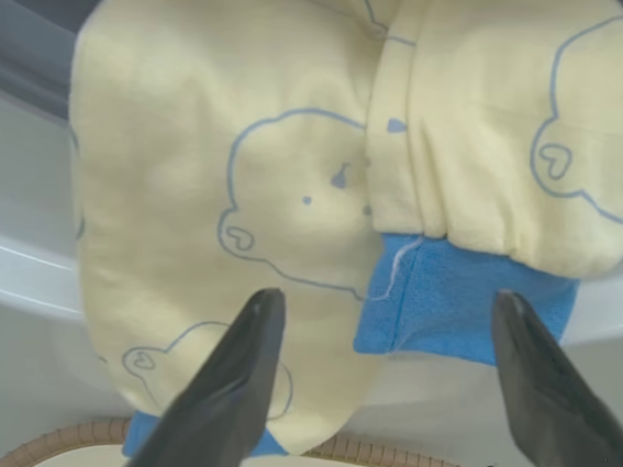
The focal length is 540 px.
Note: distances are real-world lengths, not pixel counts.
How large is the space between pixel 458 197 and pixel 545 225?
0.090 feet

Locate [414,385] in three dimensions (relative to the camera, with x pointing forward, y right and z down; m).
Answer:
(0.245, 0.048, 0.071)

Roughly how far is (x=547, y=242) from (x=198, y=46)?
11.2cm

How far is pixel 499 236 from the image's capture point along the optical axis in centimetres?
15.1

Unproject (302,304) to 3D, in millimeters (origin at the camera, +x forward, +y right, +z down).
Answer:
(193, -3, 26)

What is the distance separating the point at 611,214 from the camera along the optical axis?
0.145 m

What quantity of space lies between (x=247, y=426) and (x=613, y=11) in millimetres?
144

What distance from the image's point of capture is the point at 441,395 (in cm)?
25.2

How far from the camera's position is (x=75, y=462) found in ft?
0.959

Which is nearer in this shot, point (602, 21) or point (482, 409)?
point (602, 21)

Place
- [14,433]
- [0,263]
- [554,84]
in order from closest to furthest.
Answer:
[554,84] → [0,263] → [14,433]

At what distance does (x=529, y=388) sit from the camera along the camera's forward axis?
7.8 cm

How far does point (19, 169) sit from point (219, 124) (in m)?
0.079

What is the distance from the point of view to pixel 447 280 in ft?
0.523

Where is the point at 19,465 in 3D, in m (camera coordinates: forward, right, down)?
(0.261, -0.135, 0.108)

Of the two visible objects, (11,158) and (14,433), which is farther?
(14,433)

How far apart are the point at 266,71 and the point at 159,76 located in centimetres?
2.8

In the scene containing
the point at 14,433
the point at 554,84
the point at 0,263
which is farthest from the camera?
the point at 14,433

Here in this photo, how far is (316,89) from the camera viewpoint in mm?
156

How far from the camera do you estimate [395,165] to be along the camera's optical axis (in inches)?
5.98

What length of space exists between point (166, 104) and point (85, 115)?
0.072 ft

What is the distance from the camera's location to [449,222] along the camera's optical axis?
5.95 inches
